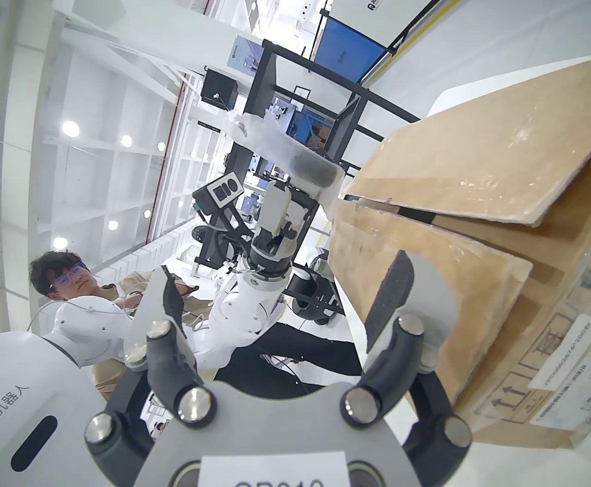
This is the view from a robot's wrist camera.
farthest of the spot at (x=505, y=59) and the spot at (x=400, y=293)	The spot at (x=505, y=59).
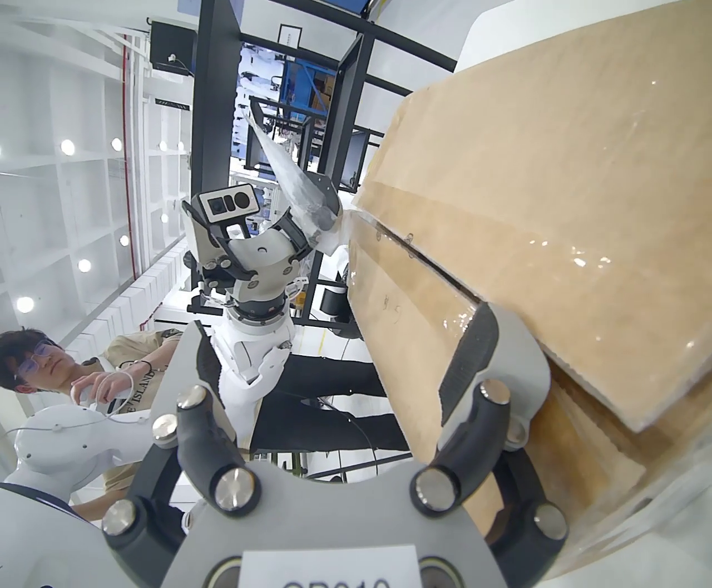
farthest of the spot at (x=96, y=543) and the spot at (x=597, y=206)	The spot at (x=96, y=543).
